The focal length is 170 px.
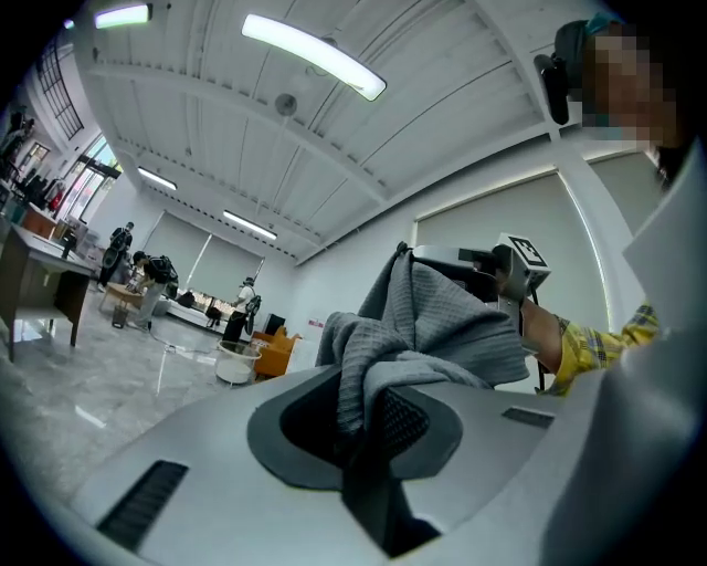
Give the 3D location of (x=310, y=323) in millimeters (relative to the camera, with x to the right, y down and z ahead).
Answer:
(-491, 522, 2113)

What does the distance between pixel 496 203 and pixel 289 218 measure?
3.314m

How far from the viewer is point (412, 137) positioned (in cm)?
127.1

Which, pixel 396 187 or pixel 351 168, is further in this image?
pixel 396 187

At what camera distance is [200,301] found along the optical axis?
372.7cm

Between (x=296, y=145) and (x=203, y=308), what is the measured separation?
4.659 metres

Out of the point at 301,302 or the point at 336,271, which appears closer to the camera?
the point at 336,271

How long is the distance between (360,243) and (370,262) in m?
0.553

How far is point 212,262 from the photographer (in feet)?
12.881

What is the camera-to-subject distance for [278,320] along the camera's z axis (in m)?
4.086

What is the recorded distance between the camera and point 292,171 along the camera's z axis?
205.7 centimetres

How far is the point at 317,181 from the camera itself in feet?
7.070

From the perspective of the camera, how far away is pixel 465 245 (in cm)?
126.8

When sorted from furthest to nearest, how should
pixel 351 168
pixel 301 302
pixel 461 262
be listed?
pixel 301 302 → pixel 351 168 → pixel 461 262

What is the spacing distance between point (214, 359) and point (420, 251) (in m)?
3.284

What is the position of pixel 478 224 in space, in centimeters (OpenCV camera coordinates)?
(115.3, -51.8, 121.5)

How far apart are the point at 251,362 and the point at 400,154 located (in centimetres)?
316.4

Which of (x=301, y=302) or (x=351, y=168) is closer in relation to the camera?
(x=351, y=168)

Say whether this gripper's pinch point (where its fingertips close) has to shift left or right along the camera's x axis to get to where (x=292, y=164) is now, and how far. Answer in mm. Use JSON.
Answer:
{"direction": "left", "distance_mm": 767}

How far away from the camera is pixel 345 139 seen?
1480 mm

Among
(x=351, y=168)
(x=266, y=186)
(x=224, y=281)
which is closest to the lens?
(x=351, y=168)

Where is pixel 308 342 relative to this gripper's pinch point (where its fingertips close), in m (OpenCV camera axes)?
(-0.524, 0.709, 1.953)

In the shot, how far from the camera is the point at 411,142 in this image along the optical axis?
132.1 centimetres

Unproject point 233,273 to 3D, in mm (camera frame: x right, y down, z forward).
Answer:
(-3296, -280, 4238)

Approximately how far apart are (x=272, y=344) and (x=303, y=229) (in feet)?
8.269

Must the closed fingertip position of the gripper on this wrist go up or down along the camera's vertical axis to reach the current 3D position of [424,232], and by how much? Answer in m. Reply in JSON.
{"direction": "up", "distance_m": 0.623}

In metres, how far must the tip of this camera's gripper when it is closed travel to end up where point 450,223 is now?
1.832
